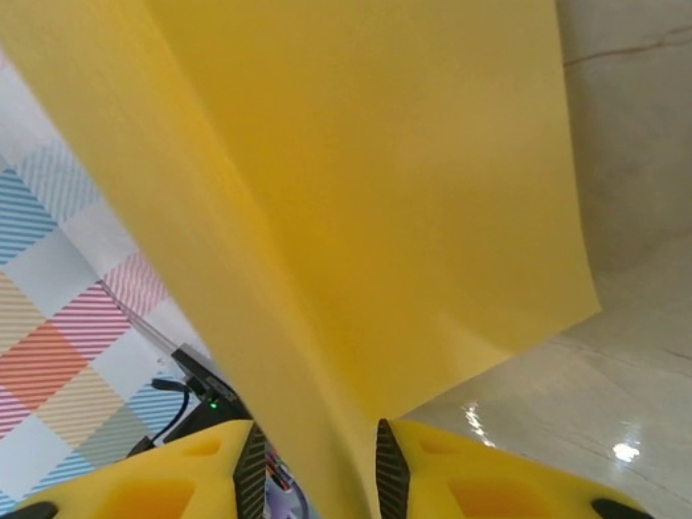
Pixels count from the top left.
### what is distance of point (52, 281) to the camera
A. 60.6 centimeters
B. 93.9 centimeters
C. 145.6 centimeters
A. 60.6 centimeters

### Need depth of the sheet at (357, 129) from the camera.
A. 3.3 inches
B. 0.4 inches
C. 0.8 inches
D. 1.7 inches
A. 3.3 inches

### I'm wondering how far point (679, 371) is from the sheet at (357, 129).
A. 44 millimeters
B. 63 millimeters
B. 63 millimeters

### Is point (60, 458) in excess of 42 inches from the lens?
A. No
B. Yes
A. No

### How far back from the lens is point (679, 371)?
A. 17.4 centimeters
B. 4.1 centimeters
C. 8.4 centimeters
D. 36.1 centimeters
C. 8.4 centimeters

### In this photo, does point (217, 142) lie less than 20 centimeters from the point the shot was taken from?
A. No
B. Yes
B. Yes

